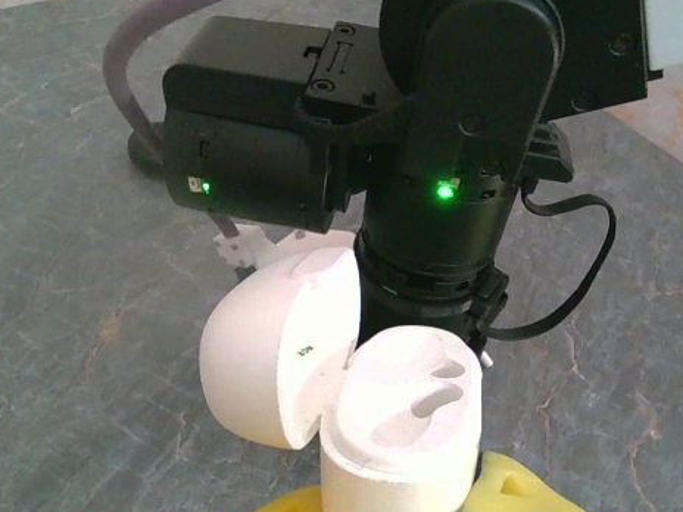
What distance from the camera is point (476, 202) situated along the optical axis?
194mm

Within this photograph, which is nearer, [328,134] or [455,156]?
[455,156]

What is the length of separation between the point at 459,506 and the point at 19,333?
0.337m

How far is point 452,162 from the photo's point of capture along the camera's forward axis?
168mm

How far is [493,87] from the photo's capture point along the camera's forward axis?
0.473 ft

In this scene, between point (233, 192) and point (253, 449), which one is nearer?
point (233, 192)

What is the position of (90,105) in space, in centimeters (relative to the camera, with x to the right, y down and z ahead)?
(-19.9, -11.9, 48.1)

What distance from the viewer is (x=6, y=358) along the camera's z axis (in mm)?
331

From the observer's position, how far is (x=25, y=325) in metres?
0.346

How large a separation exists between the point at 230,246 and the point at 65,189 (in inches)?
7.66

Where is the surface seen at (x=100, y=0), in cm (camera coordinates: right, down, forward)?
(-22.9, -24.3, 58.1)

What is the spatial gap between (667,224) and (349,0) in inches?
16.75

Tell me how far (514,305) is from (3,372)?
1.086ft

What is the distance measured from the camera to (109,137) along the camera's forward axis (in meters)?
0.461

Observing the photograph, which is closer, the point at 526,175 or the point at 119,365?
the point at 526,175

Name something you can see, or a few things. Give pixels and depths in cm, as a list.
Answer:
- white charging case (396, 452): 6.7 cm

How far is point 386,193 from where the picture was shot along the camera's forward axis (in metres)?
0.208

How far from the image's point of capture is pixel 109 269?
382 mm
